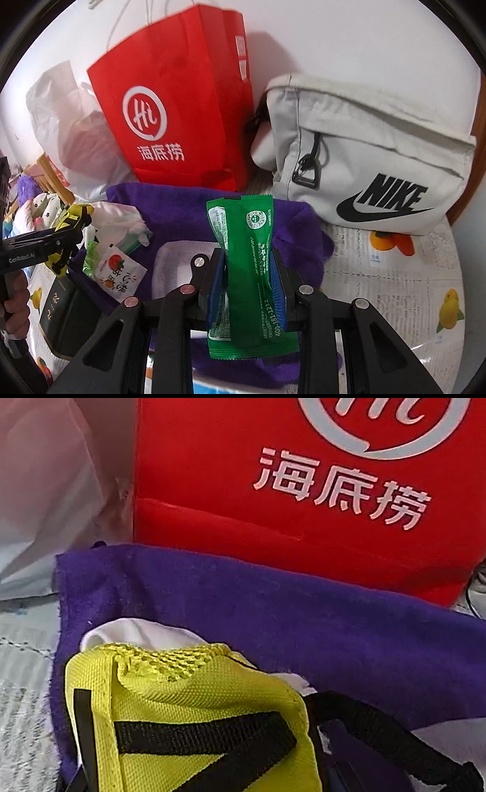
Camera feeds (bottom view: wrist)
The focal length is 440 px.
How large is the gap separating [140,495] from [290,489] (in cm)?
8.6

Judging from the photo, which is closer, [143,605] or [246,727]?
[246,727]

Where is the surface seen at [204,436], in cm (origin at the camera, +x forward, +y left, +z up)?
(21.4, 1.8, 8.2)

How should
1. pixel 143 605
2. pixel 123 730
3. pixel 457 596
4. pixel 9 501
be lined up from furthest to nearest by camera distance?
1. pixel 457 596
2. pixel 143 605
3. pixel 9 501
4. pixel 123 730

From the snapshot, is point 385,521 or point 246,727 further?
point 385,521

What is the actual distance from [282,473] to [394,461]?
5.9cm

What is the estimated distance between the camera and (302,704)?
117 mm

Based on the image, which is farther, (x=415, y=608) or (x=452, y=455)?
(x=415, y=608)

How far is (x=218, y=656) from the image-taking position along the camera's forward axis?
0.121 meters

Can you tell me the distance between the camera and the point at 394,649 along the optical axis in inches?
10.68

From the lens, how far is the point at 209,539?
10.28 inches

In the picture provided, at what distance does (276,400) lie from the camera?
19.6 cm

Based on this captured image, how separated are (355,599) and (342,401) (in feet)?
0.386

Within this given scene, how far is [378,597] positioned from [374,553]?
0.027 m

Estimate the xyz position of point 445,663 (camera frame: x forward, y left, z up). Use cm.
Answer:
(27.7, -14.0, -4.3)

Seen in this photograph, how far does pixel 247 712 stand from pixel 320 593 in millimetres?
150

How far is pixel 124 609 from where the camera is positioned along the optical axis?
8.59 inches

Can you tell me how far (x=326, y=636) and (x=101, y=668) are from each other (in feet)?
0.574

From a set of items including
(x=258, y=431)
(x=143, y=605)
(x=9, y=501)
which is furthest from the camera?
(x=143, y=605)

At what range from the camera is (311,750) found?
110mm

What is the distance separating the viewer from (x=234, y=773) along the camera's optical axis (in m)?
0.099

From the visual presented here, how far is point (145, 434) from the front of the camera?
0.710 ft

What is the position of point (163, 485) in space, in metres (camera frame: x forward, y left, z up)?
(0.240, 0.044, 0.062)
